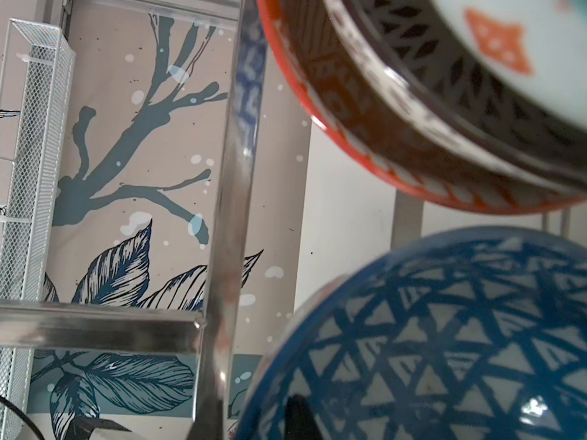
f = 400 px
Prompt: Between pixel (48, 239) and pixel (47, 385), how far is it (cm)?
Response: 19.1 cm

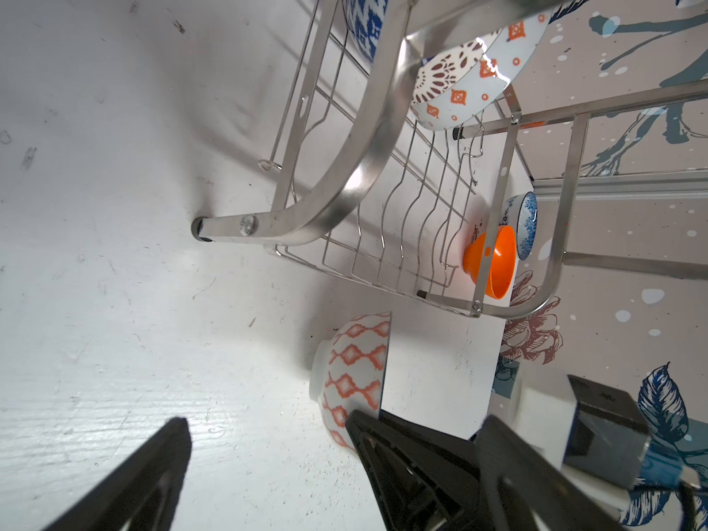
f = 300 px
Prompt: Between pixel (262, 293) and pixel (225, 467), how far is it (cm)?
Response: 13.3 cm

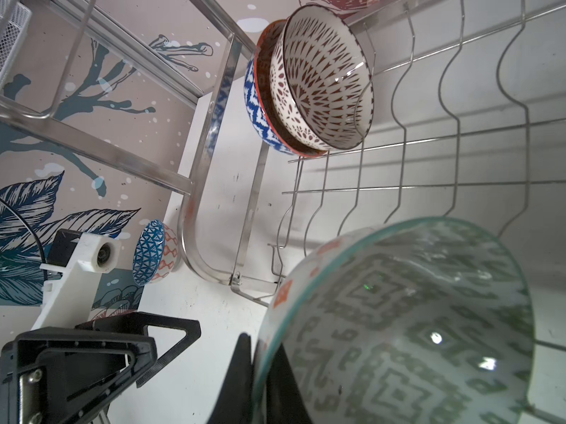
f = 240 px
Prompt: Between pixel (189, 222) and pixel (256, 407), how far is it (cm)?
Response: 16.6 cm

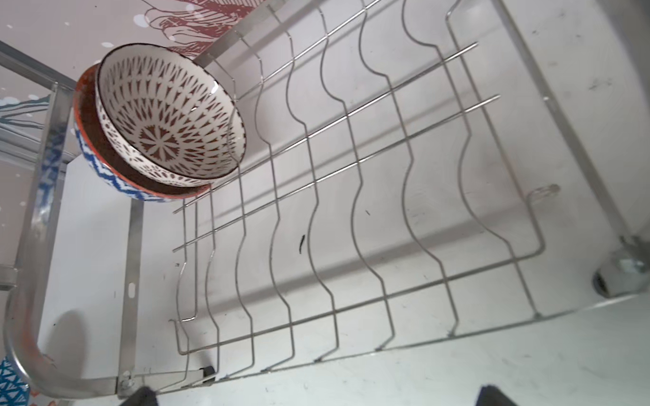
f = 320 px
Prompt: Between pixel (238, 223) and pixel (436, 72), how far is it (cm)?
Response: 22.0 cm

